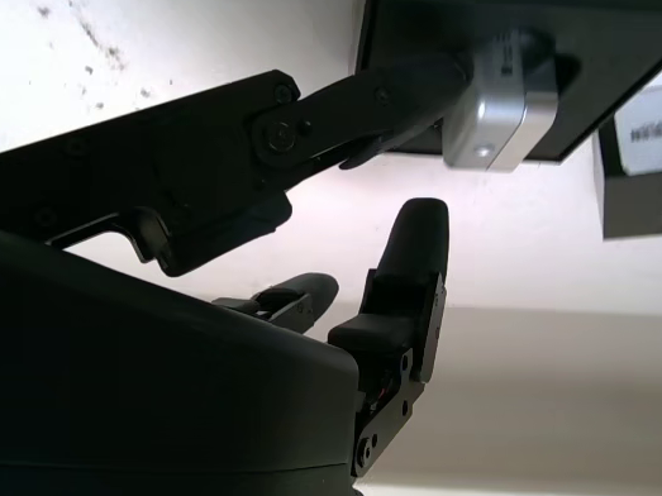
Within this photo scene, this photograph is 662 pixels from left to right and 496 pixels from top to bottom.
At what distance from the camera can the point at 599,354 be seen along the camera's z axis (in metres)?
0.585

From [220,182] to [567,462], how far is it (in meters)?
0.624

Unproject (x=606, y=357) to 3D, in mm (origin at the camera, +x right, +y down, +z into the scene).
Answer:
(322, 127, 587)

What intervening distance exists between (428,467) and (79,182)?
57.7cm

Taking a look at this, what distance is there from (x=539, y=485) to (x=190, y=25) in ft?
1.967

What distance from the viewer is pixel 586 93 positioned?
15.3 centimetres

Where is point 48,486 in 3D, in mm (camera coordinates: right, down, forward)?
(-29, 25, 52)

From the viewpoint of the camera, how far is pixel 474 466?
0.570 metres

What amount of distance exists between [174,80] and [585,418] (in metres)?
0.588

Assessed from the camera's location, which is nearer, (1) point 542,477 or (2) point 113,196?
(2) point 113,196

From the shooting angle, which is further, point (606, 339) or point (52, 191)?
point (606, 339)

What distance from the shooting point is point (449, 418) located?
0.582 metres

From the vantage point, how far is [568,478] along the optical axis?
0.575m

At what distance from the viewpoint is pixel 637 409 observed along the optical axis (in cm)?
58.9

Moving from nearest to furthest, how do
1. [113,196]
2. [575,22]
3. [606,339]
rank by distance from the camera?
[113,196] → [575,22] → [606,339]

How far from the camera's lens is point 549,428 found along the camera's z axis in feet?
1.915

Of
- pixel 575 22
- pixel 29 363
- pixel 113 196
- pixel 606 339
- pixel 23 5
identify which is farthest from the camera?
pixel 606 339

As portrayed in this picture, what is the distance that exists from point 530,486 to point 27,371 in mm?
636

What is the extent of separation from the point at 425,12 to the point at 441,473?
0.553 m

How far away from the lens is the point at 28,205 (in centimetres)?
6.8

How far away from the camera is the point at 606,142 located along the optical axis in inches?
8.50

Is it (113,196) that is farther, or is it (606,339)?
(606,339)

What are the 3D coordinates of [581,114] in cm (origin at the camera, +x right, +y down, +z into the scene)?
(8.3, -4.5, 16.4)
